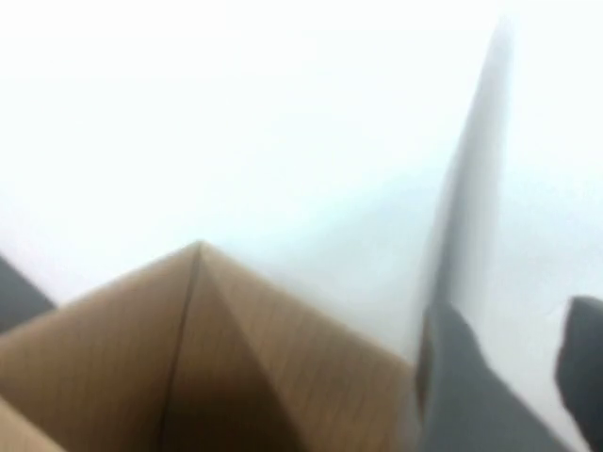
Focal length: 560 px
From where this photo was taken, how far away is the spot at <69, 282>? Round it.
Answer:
14 inches
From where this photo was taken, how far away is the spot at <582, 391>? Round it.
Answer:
4 inches
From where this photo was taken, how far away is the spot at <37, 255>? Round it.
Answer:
14 inches
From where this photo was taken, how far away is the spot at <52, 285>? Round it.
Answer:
14 inches
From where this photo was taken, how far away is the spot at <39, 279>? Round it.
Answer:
14 inches
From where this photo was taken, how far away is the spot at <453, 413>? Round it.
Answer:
3 inches
